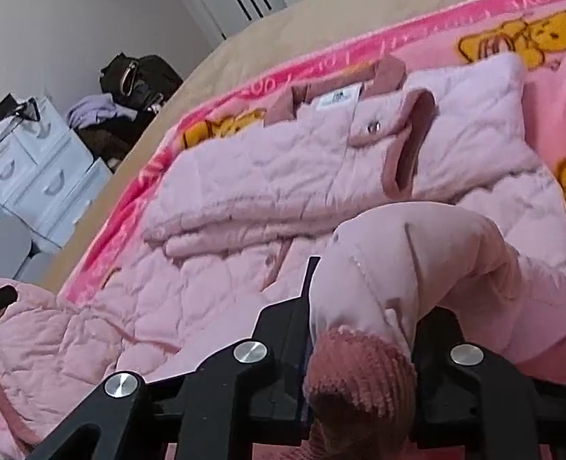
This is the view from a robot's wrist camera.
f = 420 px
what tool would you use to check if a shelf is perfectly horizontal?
a spirit level
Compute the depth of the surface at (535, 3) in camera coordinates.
21.6in.
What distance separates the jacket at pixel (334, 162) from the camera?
16.5in.
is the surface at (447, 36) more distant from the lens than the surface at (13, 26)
No.
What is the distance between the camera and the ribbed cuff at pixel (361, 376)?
2.9in.
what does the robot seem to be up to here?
folding a garment on a bed
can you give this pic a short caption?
laundry folding, one sleeve at a time
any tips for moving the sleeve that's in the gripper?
keep a gentle hold near the cuff and lay the sleeve flat without twisting it.
